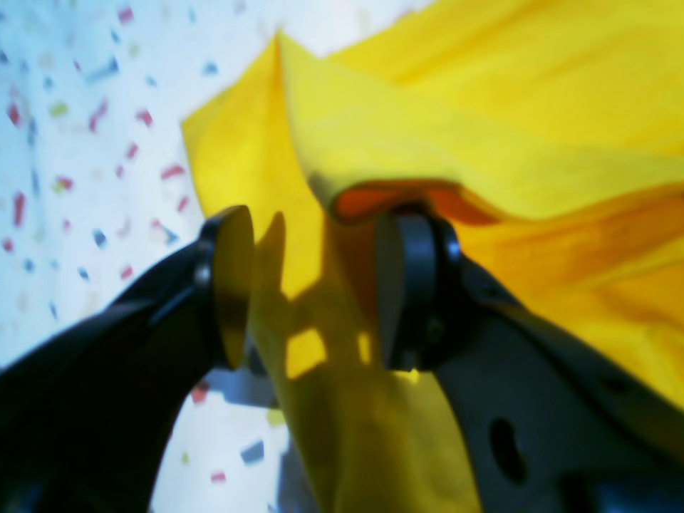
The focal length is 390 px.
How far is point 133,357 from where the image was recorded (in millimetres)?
68

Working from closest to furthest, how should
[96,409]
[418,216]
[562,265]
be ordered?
[96,409] → [418,216] → [562,265]

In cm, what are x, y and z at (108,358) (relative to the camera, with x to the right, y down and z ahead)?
(-3.9, 1.7, 6.3)

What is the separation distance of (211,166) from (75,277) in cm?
9.7

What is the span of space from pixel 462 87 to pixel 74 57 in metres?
0.212

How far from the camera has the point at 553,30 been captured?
14.7cm

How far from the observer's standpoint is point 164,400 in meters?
0.079

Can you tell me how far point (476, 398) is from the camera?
0.082 metres

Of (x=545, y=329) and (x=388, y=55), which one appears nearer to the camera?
(x=545, y=329)

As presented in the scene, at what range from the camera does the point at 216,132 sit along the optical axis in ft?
0.561

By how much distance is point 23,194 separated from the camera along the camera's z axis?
207 millimetres

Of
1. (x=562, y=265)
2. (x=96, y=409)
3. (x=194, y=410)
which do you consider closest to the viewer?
(x=96, y=409)

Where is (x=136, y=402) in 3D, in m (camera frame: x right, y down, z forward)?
(-0.038, 0.027, 0.070)

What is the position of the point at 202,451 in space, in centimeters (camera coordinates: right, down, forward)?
(-6.0, 8.4, 16.2)

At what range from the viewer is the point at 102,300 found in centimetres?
18.6

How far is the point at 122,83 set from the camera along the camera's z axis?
7.90 inches

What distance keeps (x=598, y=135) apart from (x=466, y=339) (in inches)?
4.16

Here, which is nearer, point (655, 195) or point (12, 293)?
point (655, 195)

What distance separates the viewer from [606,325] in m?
0.129

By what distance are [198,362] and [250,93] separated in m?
0.125

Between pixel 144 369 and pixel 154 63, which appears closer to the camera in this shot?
pixel 144 369

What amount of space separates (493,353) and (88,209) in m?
0.205

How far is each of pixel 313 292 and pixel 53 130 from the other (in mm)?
186
